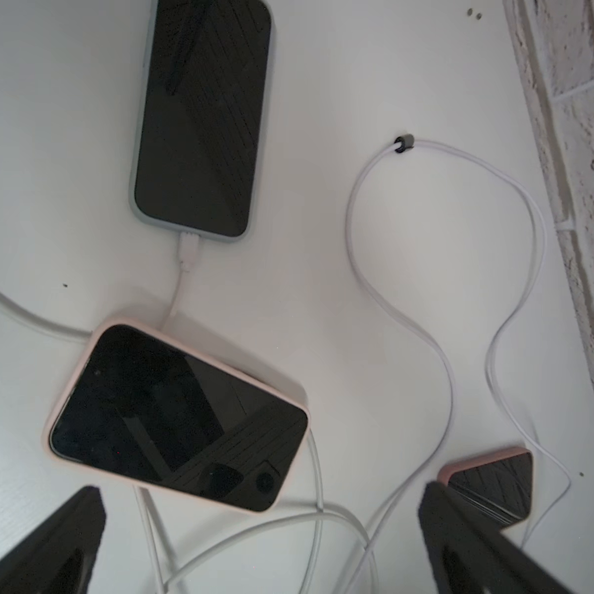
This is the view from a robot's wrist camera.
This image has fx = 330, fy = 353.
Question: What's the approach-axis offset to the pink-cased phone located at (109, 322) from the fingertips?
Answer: around 0.092 metres

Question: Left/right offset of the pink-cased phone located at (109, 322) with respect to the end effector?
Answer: 0.084 metres left

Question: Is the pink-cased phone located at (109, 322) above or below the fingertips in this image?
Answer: above

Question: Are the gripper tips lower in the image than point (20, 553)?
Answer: no

